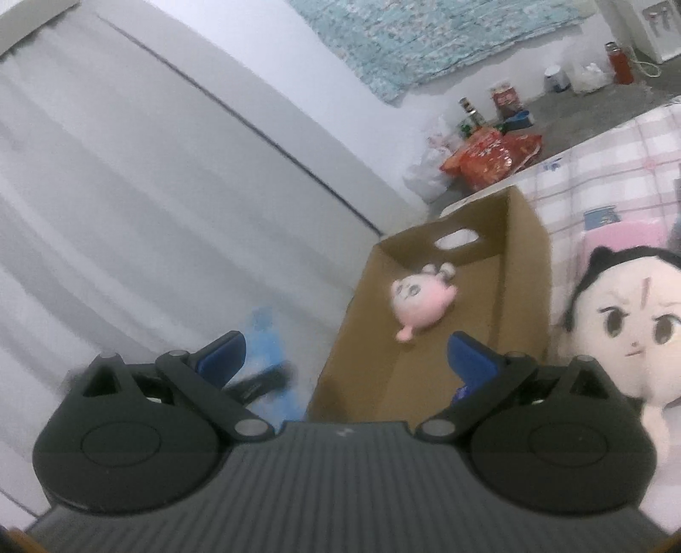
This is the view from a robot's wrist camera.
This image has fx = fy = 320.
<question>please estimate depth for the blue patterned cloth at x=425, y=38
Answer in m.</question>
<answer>around 1.28 m</answer>
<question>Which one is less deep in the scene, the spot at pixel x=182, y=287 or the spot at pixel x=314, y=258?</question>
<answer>the spot at pixel x=182, y=287</answer>
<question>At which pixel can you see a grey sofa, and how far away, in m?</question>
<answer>grey sofa not visible</answer>
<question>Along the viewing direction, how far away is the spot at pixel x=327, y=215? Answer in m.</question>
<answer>around 1.56 m</answer>
